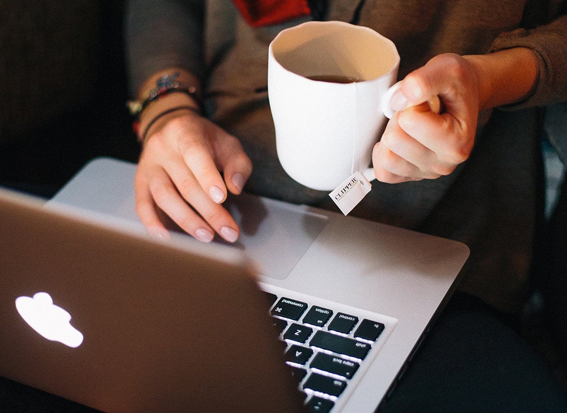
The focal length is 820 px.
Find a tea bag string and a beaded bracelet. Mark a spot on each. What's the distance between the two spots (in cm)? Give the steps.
Tea bag string: pixel (354, 127), depth ≈ 52.1 cm
Beaded bracelet: pixel (161, 91), depth ≈ 74.0 cm
Difference in the image plane ≈ 16.4 cm
Depth difference = 74.0 - 52.1 = 21.9 cm
Total distance = sqrt(difference in the image plane^2 + depth difference^2) = sqrt(16.4^2 + 21.9^2) = 27.4 cm
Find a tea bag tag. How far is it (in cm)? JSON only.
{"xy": [351, 192], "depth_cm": 54.1}
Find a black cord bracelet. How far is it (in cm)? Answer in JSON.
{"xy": [164, 114], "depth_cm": 71.6}
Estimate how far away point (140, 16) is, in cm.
79.7
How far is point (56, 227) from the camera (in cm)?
47.6
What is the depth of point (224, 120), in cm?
71.6
